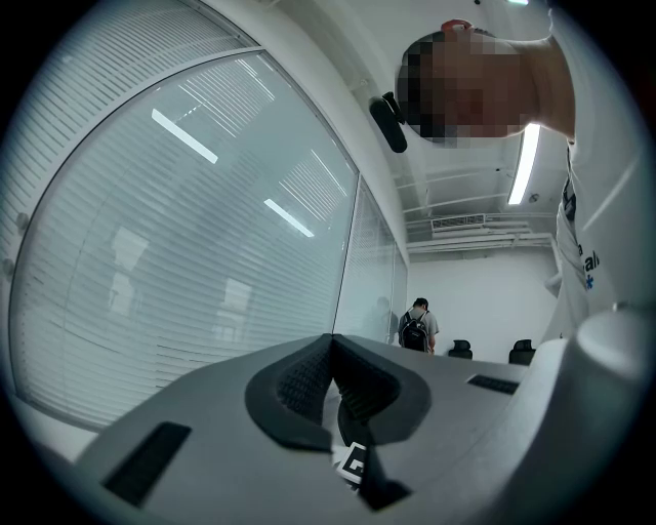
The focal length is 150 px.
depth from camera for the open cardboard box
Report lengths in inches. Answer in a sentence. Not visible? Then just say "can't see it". can't see it
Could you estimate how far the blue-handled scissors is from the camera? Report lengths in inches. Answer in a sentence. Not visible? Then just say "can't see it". can't see it
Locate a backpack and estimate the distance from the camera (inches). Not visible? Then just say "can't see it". (415,329), 56.1 inches
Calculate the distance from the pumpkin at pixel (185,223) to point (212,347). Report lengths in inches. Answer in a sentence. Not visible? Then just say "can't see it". can't see it
